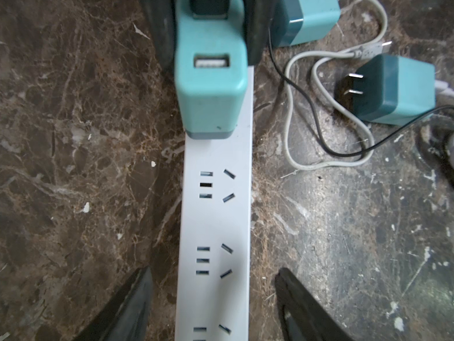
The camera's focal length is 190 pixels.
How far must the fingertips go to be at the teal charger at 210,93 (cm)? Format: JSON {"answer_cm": 8}
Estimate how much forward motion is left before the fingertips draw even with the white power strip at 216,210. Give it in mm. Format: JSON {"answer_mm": 32}
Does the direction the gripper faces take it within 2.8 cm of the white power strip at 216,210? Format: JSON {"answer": true}
